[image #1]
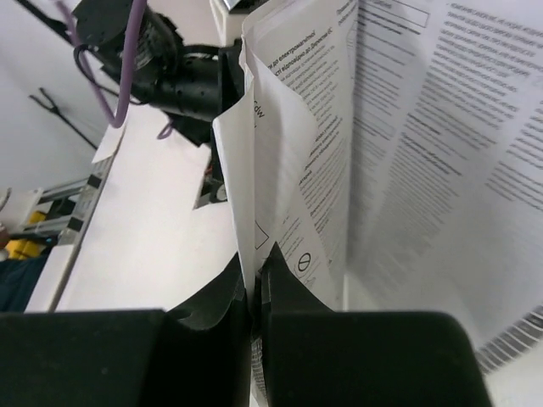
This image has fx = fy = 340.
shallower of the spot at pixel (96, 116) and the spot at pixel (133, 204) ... spot at pixel (133, 204)
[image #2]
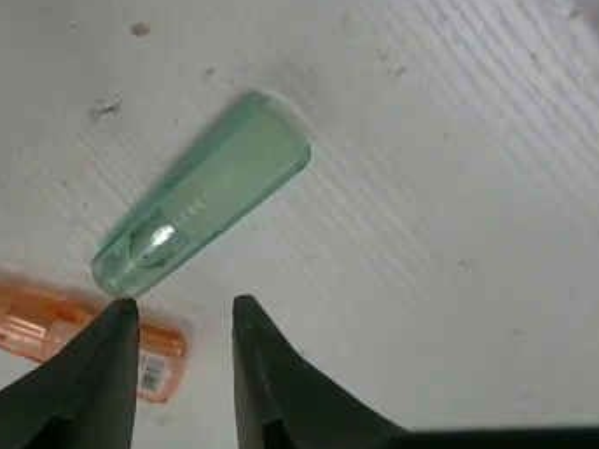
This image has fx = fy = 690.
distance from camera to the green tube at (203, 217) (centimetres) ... 21.4
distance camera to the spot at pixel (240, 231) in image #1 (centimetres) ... 10.1
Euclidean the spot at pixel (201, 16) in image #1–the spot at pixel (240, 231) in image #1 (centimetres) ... 76.0
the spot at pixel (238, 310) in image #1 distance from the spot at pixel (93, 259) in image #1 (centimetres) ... 69.8
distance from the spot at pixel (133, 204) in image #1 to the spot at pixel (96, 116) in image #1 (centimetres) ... 55.2
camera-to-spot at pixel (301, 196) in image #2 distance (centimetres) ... 22.5
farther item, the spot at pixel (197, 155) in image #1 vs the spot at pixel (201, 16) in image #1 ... spot at pixel (201, 16) in image #1
